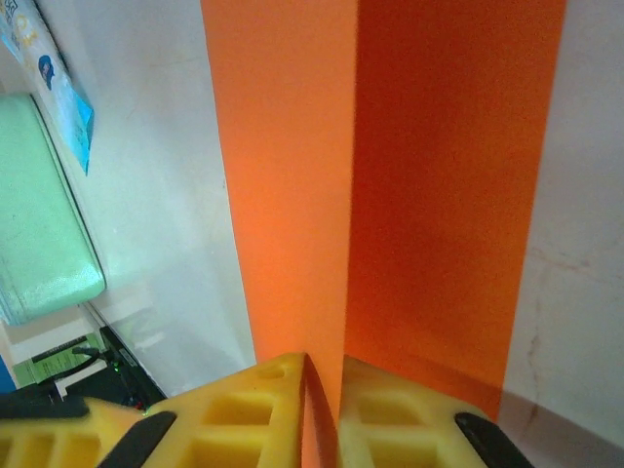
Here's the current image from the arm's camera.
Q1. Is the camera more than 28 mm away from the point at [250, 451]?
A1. Yes

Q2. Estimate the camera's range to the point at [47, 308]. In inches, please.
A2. 14.7

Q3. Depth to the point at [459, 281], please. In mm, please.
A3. 79

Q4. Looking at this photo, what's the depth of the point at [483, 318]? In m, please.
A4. 0.079

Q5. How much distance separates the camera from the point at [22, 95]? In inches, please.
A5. 14.8

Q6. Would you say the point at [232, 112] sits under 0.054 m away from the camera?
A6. No

